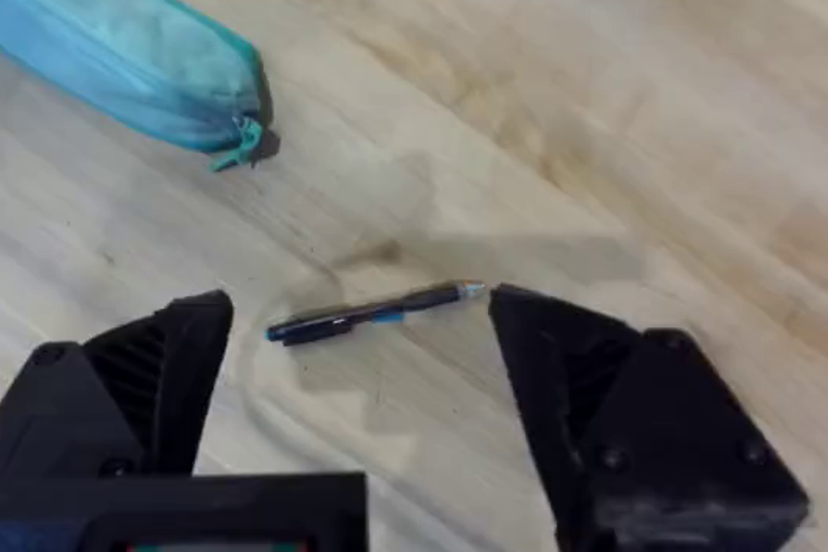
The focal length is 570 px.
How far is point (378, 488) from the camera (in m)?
0.385
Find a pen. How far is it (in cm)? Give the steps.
Pixel: (375, 312)
Opposite edges: (265, 336), (480, 291)
Size in the image = sqrt((480 - 265)^2 + (336 - 291)^2) = 220 px
True size ≈ 14.5 cm
Depth = focal length * true size / size in the image = 570 * 14.5 / 220 = 37.6 cm
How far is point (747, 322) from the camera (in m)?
0.371
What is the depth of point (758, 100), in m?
0.365
